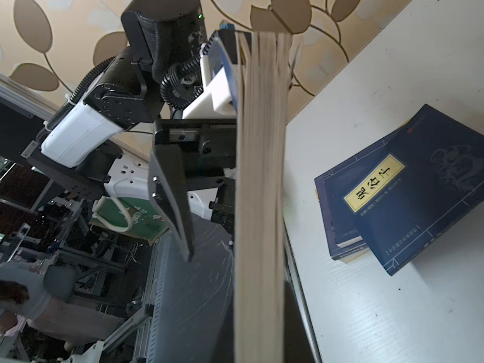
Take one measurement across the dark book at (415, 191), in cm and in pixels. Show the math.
Physical size ≈ 15.5 cm
Edge pixels: (375, 143), (446, 229)
Apparent size = sqrt((446 - 375)^2 + (229 - 143)^2) = 112 px
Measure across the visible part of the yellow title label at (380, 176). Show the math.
Physical size ≈ 9.3 cm
Edge pixels: (349, 206), (397, 160)
Apparent size = sqrt((397 - 349)^2 + (206 - 160)^2) = 66 px
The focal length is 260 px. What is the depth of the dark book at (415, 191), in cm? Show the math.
Distance = focal length * physical size / apparent size = 260 * 15.5 / 112 = 36.0 cm
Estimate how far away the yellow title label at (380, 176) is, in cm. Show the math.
Distance = focal length * physical size / apparent size = 260 * 9.3 / 66 = 36.6 cm
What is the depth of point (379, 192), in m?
0.373
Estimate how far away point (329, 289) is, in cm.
41.0
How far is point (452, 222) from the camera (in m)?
0.302
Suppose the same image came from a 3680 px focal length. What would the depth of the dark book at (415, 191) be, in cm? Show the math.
Distance = focal length * physical size / apparent size = 3680 * 15.5 / 112 = 509.3 cm
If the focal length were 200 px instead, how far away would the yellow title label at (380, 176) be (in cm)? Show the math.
Distance = focal length * physical size / apparent size = 200 * 9.3 / 66 = 28.2 cm
